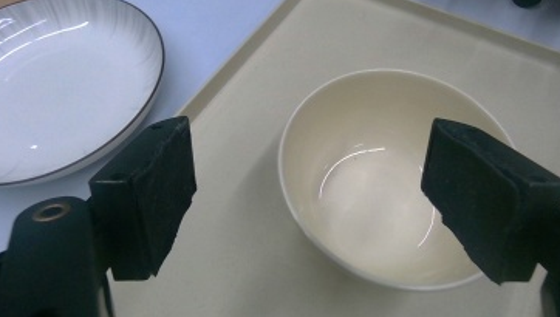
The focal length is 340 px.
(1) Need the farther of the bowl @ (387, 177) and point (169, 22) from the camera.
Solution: point (169, 22)
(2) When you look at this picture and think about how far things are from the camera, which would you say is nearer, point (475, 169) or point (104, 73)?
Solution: point (475, 169)
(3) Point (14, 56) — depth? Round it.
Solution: 0.28m
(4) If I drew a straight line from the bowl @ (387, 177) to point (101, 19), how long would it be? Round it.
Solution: 0.27m
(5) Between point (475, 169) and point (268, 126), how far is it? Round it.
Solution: 0.18m
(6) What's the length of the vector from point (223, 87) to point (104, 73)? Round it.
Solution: 0.10m
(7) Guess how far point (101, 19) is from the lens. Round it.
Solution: 0.29m
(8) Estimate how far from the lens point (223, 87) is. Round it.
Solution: 0.27m
